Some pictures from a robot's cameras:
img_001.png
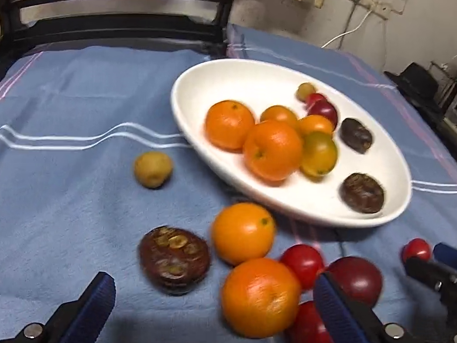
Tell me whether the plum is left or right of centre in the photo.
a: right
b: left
a

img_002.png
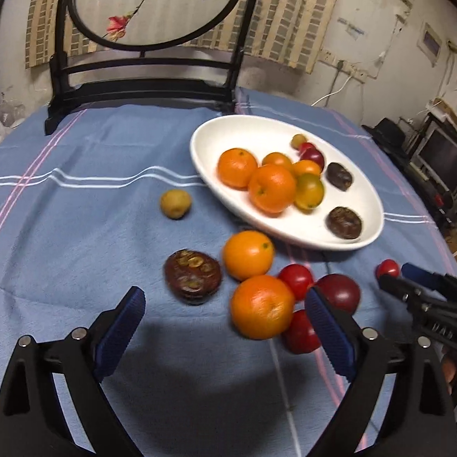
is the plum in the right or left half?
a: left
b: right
b

